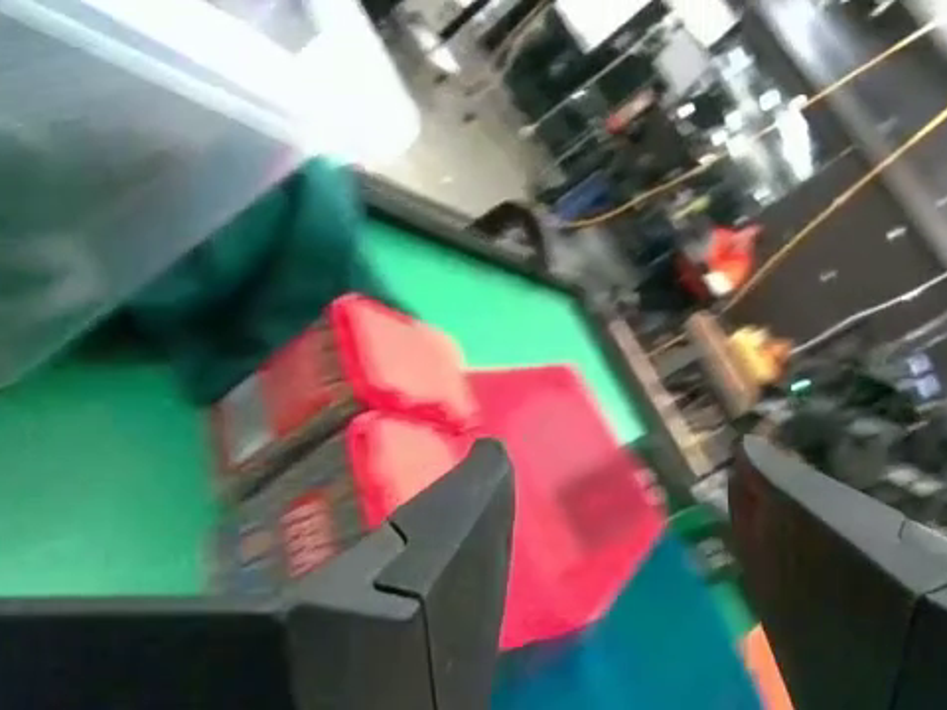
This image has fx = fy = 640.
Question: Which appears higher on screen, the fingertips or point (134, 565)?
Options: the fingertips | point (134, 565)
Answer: the fingertips

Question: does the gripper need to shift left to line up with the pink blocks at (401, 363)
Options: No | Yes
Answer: Yes

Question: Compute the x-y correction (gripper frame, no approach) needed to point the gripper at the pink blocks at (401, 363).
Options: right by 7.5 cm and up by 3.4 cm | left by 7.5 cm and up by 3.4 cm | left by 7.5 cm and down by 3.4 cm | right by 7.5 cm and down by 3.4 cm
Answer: left by 7.5 cm and down by 3.4 cm

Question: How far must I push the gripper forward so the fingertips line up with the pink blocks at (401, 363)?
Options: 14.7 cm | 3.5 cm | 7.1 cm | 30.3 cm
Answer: 14.7 cm

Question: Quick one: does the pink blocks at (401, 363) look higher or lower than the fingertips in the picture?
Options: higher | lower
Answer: higher

